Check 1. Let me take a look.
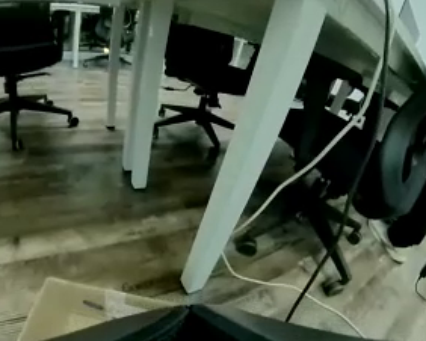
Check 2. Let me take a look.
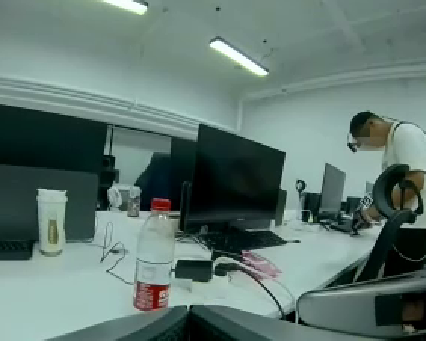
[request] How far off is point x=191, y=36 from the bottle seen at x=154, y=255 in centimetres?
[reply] 399.8
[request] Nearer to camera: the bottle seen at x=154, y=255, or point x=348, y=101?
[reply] bottle seen at x=154, y=255
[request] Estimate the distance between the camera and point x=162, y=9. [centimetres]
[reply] 292.3
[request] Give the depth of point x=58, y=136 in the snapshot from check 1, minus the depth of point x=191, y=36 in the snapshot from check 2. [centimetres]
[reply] -250.9
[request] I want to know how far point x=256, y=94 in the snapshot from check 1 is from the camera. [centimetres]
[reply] 33.2
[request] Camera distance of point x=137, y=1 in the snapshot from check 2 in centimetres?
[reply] 210.8
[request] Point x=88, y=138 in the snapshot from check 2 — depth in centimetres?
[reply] 81.7
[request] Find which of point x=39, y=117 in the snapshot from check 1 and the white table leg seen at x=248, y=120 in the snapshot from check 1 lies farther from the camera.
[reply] point x=39, y=117 in the snapshot from check 1
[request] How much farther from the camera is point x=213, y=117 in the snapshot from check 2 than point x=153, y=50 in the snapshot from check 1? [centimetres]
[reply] 386.5
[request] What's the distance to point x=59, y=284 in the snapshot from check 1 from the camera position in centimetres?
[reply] 35.3
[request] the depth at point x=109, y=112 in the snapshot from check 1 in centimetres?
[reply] 122.1
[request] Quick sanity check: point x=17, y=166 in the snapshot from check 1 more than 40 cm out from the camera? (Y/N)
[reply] Y.
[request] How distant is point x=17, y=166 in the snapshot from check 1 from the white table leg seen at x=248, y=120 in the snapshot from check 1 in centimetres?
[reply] 97.7
